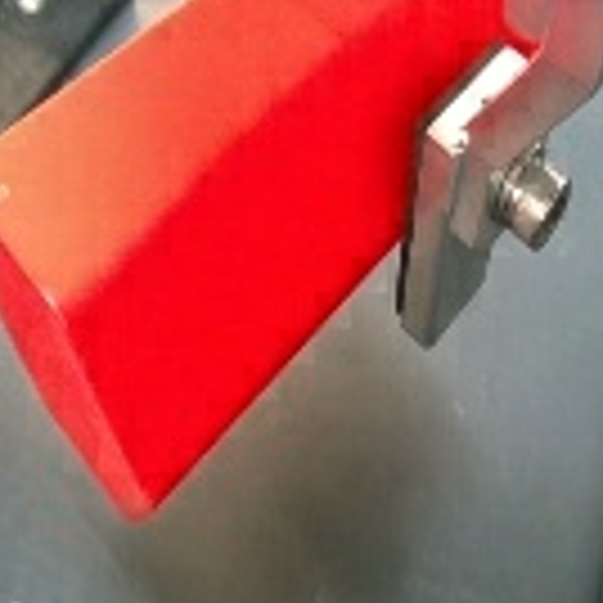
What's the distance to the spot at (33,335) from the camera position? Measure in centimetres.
11.5 cm
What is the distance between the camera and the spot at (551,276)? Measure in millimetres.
213 mm
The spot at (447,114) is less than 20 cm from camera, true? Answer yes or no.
yes
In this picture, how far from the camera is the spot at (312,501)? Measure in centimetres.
17.9 cm
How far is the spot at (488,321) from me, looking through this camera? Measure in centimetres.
20.5 cm
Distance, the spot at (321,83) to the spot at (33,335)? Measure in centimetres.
5.7 cm
